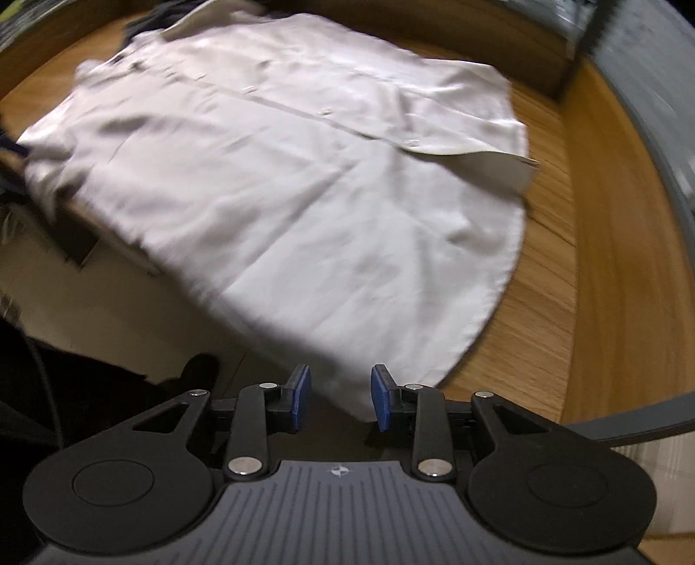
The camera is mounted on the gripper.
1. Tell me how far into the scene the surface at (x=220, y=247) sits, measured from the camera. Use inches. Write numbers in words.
Nine inches.
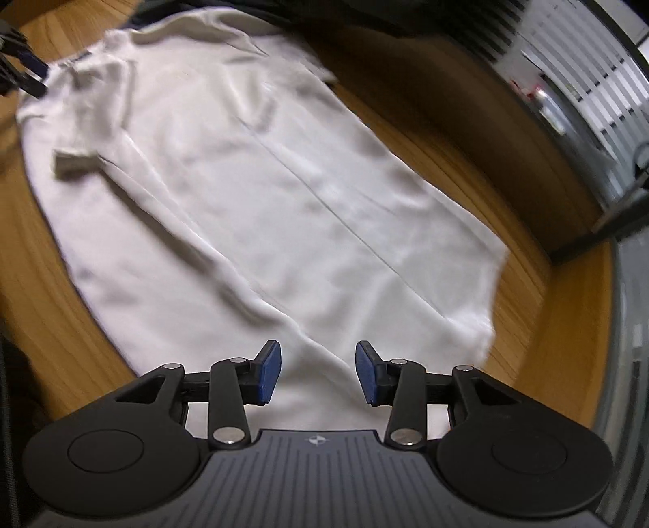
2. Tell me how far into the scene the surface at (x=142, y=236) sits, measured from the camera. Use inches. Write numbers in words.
Nine inches.
